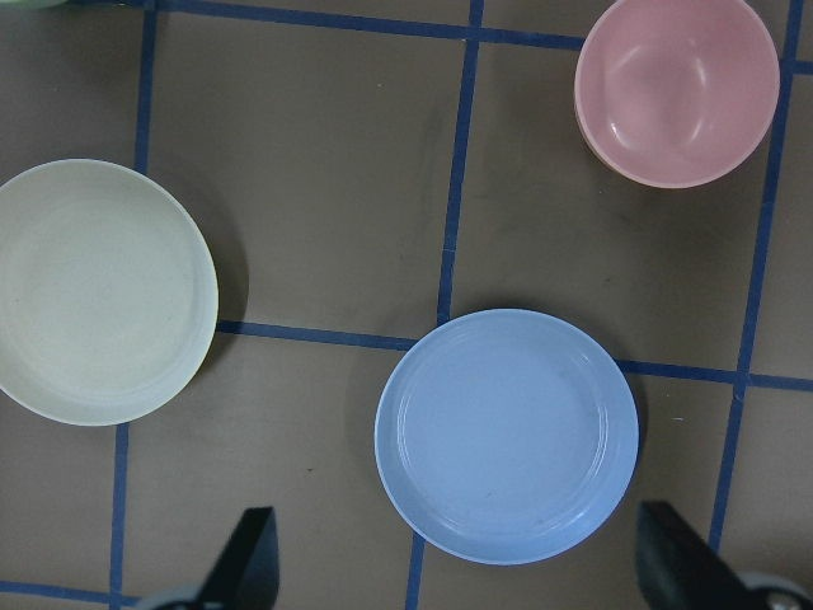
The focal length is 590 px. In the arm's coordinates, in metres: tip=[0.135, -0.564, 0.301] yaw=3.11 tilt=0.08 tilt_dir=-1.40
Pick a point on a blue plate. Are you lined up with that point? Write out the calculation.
Blue plate: at (506, 420)
Where the gripper would land: (432, 365)
Gap right in the image ~ 0.058 m
Gap up in the image ~ -0.045 m
Image right, in the arm's axes = (cos(yaw), sin(yaw)) = (cos(3.11), sin(3.11)) = (-1.000, 0.032)
Image up, in the arm's axes = (-sin(yaw), cos(yaw)) = (-0.032, -1.000)
Move = gap right * image right + gap up * image up = 0.058 * (-1.000, 0.032) + (-0.045) * (-0.032, -1.000) = (-0.057, 0.047) m
Goal = tip + move = (0.135, -0.564) + (-0.057, 0.047) = (0.078, -0.517) m
Distance to move = sqrt((-0.057)**2 + 0.047**2) = 0.074 m
Lined up (within 0.02 m)? 0.074 >= 0.02, so no
